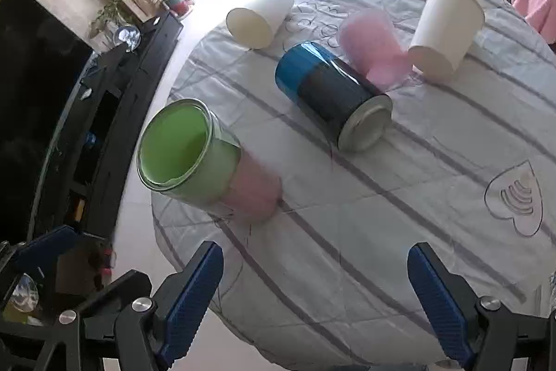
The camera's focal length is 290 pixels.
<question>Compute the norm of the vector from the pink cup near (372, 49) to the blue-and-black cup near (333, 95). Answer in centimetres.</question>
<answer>6.8 centimetres</answer>
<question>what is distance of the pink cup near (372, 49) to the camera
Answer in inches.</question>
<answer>9.9 inches</answer>
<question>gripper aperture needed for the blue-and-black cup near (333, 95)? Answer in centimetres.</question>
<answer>5.7 centimetres</answer>
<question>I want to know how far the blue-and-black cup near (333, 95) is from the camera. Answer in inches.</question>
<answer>9.2 inches</answer>
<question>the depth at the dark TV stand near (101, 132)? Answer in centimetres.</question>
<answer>127.8 centimetres</answer>
